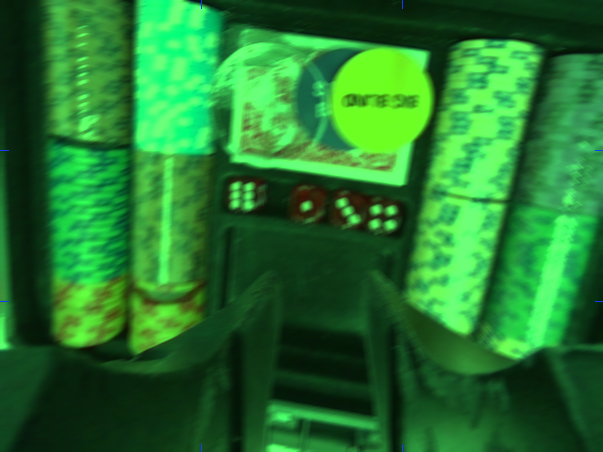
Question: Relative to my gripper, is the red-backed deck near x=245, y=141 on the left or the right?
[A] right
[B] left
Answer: [B] left

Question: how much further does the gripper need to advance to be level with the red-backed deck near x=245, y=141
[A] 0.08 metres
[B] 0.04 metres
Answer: [A] 0.08 metres

